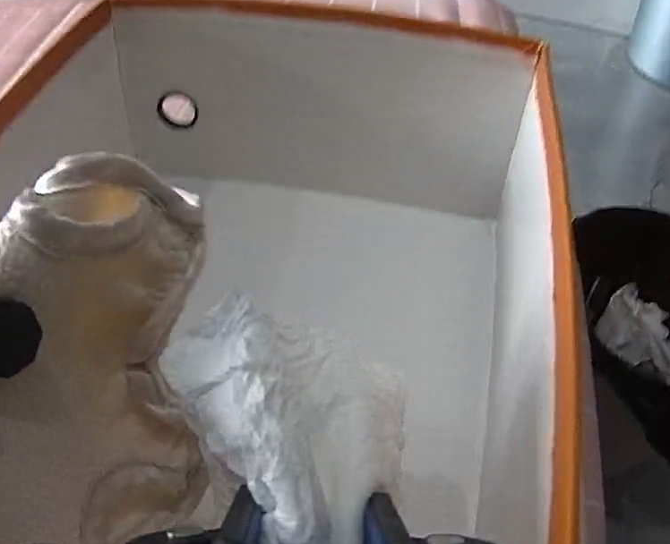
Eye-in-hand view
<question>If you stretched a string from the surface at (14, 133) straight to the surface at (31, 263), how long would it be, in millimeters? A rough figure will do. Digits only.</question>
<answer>123</answer>
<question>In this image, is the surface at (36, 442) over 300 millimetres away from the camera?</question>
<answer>no</answer>
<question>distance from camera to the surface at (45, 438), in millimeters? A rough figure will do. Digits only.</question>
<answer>145</answer>
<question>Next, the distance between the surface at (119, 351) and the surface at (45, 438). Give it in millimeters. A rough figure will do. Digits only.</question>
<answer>30</answer>
